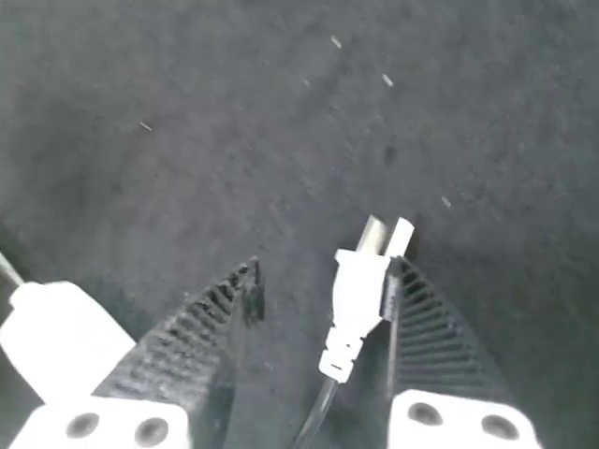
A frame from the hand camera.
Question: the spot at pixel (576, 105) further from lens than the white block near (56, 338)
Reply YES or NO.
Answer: NO

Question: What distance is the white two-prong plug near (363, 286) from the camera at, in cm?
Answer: About 13.4 centimeters

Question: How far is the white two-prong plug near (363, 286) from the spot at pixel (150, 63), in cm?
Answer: About 11.0 centimeters

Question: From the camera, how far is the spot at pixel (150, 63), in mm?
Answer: About 156 millimeters

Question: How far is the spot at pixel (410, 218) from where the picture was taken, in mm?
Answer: About 136 millimeters

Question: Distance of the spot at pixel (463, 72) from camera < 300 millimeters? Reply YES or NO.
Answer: YES

